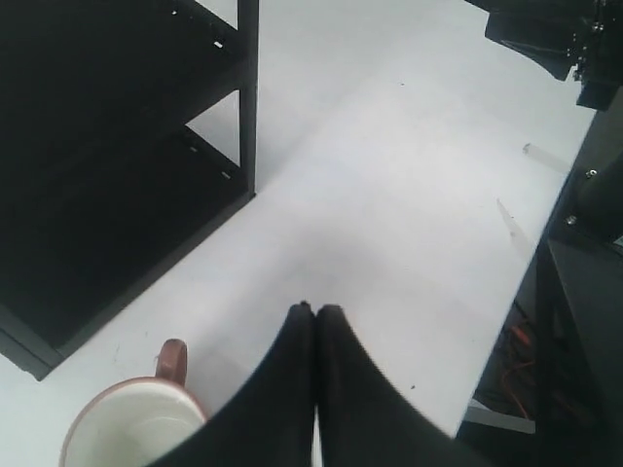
Find the pink mug and give the pixel. (Use "missing" if it's out of view.)
Answer:
(137, 428)
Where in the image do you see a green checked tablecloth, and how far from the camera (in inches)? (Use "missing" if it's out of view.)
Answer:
missing
